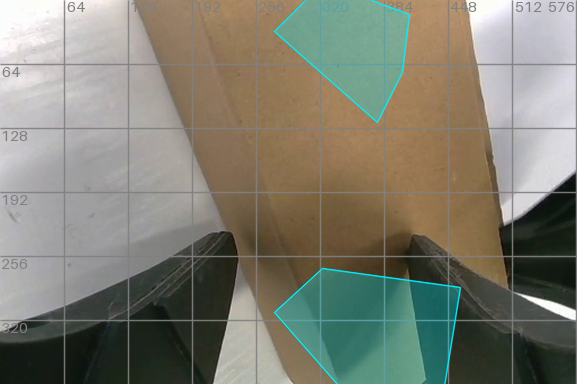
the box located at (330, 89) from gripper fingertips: 5.0 cm
